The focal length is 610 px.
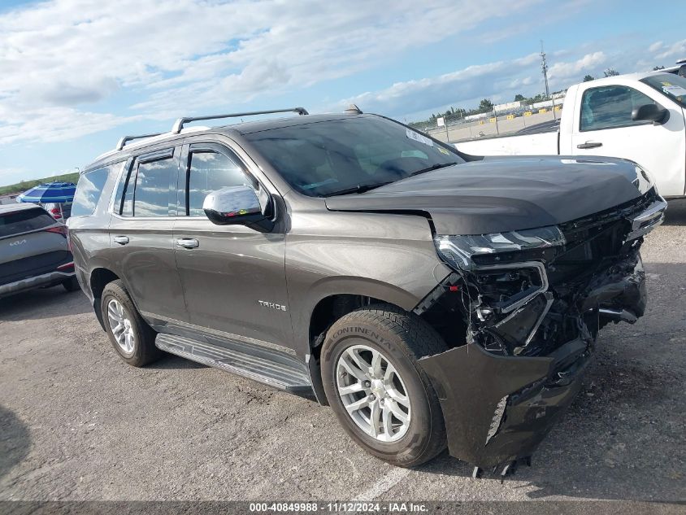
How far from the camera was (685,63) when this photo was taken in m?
10.2

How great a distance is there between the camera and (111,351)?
645cm

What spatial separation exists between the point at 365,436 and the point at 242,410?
1.35 meters

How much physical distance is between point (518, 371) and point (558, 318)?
1.33ft

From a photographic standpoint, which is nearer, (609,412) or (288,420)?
(609,412)

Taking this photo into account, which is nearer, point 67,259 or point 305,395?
point 305,395

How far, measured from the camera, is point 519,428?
2766 millimetres

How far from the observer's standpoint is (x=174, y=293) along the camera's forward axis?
4675 millimetres

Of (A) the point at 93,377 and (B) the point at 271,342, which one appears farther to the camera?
(A) the point at 93,377

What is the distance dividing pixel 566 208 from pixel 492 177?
593mm

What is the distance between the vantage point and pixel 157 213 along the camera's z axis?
15.7 feet

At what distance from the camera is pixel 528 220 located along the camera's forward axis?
111 inches

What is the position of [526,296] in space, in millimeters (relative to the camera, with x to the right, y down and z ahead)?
(830, 177, 2749)

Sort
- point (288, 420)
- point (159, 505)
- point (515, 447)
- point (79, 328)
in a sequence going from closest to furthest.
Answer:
point (515, 447)
point (159, 505)
point (288, 420)
point (79, 328)

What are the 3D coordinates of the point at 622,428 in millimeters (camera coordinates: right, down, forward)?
(1535, 938, 3335)

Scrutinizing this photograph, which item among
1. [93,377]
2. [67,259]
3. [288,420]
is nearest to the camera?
[288,420]

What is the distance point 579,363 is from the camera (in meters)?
2.88

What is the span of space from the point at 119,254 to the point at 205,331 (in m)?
1.31

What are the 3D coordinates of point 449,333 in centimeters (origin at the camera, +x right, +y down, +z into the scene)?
(55, 39, 312)

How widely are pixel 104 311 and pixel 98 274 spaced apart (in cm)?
36

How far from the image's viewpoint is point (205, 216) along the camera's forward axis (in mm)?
4222

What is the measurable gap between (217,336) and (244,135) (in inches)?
57.5

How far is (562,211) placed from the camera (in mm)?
2942
